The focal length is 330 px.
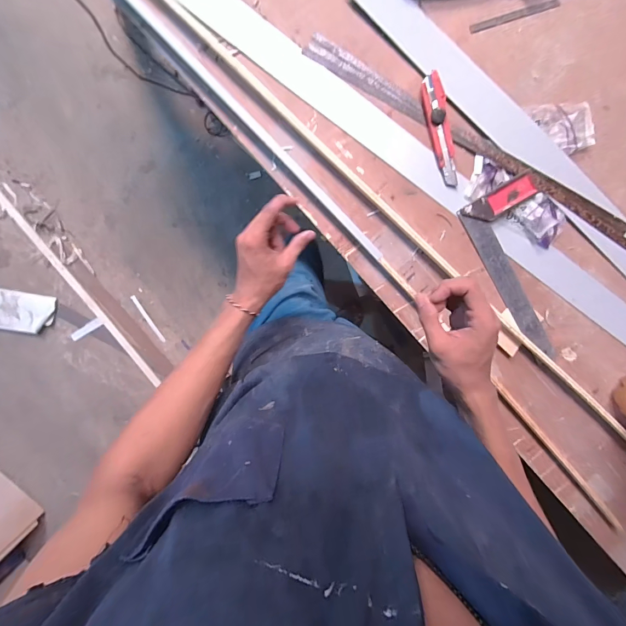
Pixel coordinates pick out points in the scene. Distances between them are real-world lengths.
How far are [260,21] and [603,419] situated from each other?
2.803 ft

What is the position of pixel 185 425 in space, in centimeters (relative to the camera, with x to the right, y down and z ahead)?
(-13.9, 12.3, 38.1)

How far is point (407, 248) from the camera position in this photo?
535 mm

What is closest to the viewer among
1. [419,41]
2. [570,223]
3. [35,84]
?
[419,41]

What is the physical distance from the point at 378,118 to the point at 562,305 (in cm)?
44.1

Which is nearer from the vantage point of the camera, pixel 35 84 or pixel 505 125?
pixel 505 125

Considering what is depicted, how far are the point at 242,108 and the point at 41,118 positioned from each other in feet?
4.35

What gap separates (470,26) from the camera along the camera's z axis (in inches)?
18.66

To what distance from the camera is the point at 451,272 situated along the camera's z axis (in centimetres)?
51.5

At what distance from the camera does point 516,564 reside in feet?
0.67

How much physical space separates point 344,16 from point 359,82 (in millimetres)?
94

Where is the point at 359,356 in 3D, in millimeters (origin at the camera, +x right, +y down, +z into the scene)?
(65, 58, 460)

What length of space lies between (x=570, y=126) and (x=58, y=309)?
1726mm

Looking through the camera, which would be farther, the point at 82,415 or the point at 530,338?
the point at 82,415

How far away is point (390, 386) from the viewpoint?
388 millimetres

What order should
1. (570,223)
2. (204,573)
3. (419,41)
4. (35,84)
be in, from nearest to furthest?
(204,573)
(419,41)
(570,223)
(35,84)

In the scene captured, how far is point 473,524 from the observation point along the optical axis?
227mm

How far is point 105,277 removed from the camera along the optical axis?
1405 millimetres

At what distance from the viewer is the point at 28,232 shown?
136.5 cm

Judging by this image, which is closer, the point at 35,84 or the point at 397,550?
the point at 397,550

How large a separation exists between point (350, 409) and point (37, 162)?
1672mm

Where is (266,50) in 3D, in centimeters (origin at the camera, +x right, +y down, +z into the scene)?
(-6.8, -39.2, 47.7)

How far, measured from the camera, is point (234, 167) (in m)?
1.26
